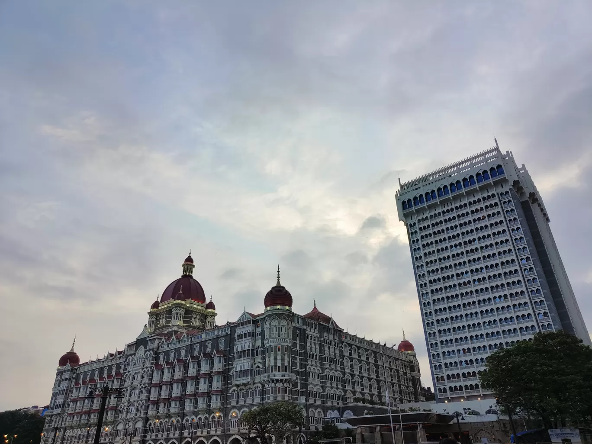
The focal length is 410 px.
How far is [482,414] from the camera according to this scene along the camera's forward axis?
74875mm

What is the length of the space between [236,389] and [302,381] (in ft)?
42.2

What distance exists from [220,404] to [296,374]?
54.2 feet

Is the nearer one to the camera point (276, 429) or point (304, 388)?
point (276, 429)

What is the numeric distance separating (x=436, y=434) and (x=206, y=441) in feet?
145

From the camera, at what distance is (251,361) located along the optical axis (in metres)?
77.6

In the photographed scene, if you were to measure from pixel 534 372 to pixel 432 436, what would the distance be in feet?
112

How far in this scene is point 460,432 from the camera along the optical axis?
6238cm

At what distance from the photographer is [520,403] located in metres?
55.1

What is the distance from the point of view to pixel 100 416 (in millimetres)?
41094

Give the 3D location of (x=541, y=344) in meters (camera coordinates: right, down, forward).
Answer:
(33.66, 16.82, 56.28)

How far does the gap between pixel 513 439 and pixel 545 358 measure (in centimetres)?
1546

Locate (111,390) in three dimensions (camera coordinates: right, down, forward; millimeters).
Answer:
(-20671, 18882, 45875)

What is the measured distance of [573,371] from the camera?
51594 millimetres

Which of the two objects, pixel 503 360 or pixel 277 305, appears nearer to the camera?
pixel 503 360

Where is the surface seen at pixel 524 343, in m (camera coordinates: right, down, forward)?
(32.03, 17.00, 57.50)

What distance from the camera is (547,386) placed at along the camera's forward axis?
50656 millimetres

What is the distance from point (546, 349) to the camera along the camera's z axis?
5550 centimetres

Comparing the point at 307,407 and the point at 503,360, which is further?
the point at 307,407

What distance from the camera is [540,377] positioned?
5097 centimetres

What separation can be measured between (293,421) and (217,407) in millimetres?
24157
